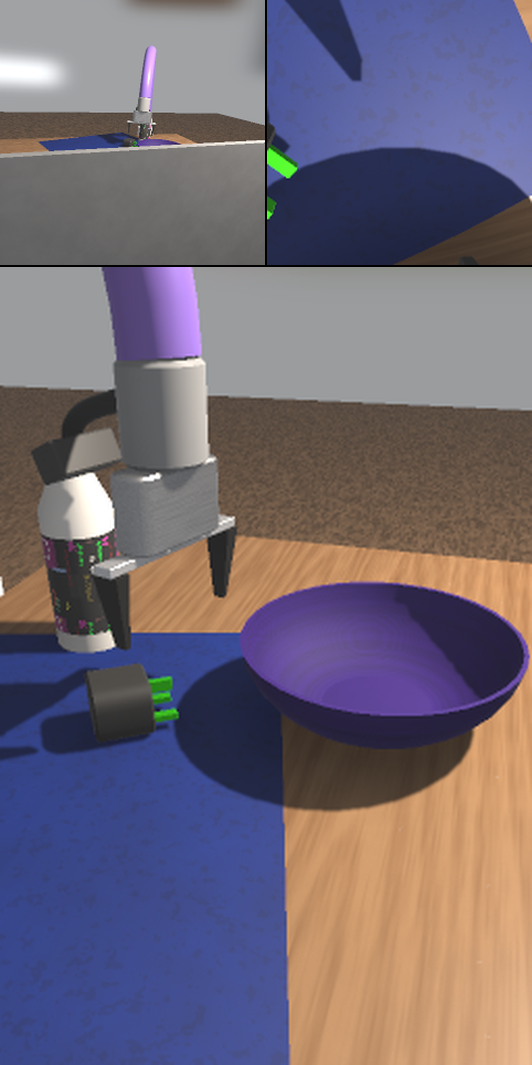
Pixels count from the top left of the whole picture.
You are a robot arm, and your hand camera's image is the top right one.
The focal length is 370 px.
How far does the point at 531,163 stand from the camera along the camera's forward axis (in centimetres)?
17.2

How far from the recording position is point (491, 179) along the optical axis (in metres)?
0.172

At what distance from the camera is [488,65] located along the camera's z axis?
15.1 centimetres

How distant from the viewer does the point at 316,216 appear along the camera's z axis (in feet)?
0.554

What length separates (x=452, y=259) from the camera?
191 mm
